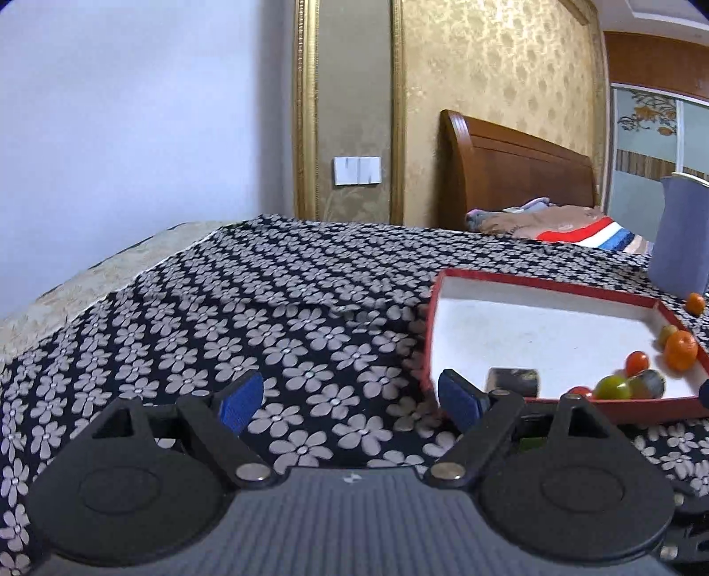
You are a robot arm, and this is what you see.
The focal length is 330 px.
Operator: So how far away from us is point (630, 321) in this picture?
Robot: 310 mm
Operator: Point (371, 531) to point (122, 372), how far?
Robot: 281 mm
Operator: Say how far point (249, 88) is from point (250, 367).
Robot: 907 mm
